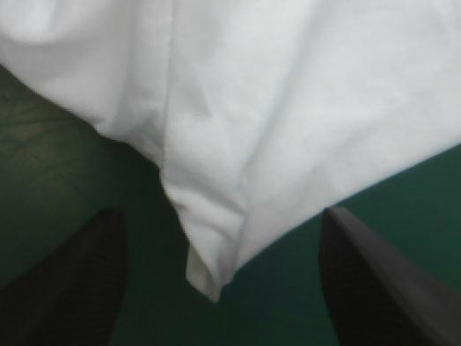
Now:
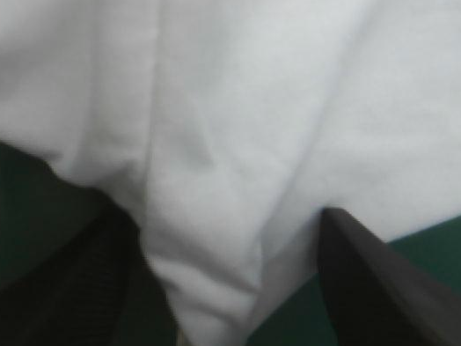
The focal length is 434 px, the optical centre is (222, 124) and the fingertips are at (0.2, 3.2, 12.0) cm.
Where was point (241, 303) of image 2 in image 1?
[233, 220]
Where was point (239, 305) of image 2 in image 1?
[232, 221]
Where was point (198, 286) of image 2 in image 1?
[201, 206]
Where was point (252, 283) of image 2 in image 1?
[240, 206]
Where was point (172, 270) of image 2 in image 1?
[183, 195]
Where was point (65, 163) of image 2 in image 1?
[107, 123]
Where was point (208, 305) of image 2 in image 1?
[209, 220]
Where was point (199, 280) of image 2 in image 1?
[202, 202]
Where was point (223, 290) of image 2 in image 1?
[219, 210]
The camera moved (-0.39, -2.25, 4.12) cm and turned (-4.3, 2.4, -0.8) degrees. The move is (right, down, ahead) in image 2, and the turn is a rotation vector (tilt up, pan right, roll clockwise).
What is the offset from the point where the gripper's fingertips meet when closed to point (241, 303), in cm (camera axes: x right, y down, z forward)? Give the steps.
Same point in image 1: (233, 220)
Lens distortion: small
Corrected for the turn = (233, 220) rotated by (4.3, -2.4, 0.8) degrees = (214, 186)
Disparity in y = 186 - 303 = -117 px
Pixels from centre = 186 - 124 = 62 px
Depth = (focal length * move down - pixels from centre * move ahead) / disparity = (434 * (-2.25) - 62 * 4.12) / (-117) = (-976.5 - 255.44) / (-117) = -1231.94 / (-117) = 10.5 cm
Right of the camera = (x - centre x) * depth / focal length = (241 - 222) * 10.5 / 434 = 0.5 cm
Down from the camera = (y - centre y) * depth / focal length = (303 - 124) * 10.5 / 434 = 4.3 cm
Offset = (right, down, depth) - fingertips = (0.5, 4.3, 10.5) - (0.2, 3.2, 12.0) = (0.3, 1.1, -1.5) cm
Between the fingers? yes
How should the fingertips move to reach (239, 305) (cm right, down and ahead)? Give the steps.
Same point in image 1: (232, 221)
Lens distortion: small
Corrected for the turn = (232, 221) rotated by (4.3, -2.4, 0.8) degrees = (213, 187)
Disparity in y = 187 - 305 = -118 px
Pixels from centre = 187 - 124 = 63 px
Depth = (focal length * move down - pixels from centre * move ahead) / disparity = (434 * (-2.25) - 63 * 4.12) / (-118) = (-976.5 - 259.56) / (-118) = -1236.06 / (-118) = 10.5 cm
Right of the camera = (x - centre x) * depth / focal length = (239 - 222) * 10.5 / 434 = 0.4 cm
Down from the camera = (y - centre y) * depth / focal length = (305 - 124) * 10.5 / 434 = 4.4 cm
Offset = (right, down, depth) - fingertips = (0.4, 4.4, 10.5) - (0.2, 3.2, 12.0) = (0.2, 1.2, -1.5) cm
Between the fingers? yes
